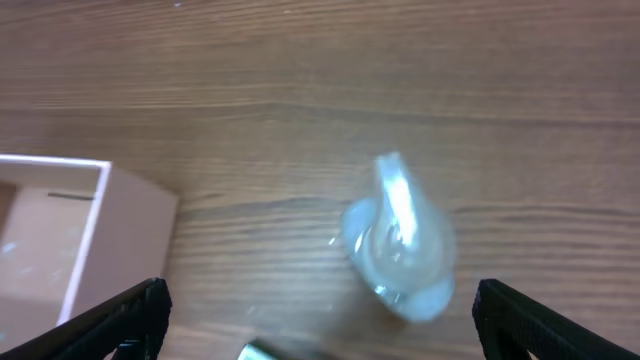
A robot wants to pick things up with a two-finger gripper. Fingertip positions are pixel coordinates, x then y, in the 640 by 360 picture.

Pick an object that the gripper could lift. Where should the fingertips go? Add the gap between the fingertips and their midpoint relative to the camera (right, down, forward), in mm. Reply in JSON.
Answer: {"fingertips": [[363, 286], [453, 186]], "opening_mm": 69, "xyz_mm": [46, 28, 162]}

